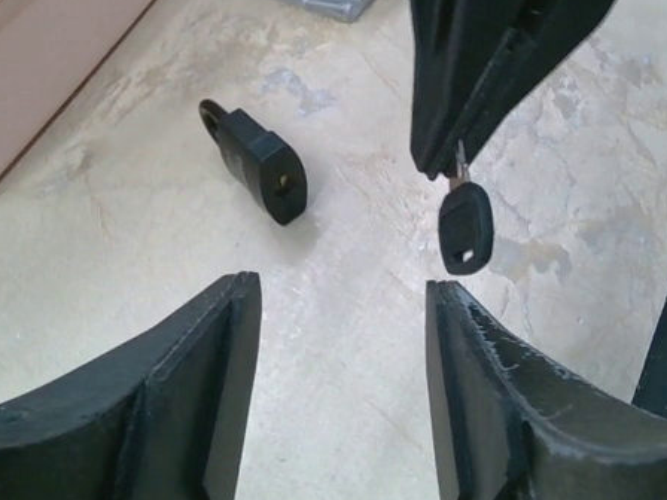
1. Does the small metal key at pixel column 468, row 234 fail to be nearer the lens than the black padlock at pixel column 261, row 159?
no
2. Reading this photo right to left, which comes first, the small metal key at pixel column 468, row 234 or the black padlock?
the small metal key
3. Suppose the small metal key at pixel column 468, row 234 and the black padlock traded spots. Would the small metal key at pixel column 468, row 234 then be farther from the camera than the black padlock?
yes
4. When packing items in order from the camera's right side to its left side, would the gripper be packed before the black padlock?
yes
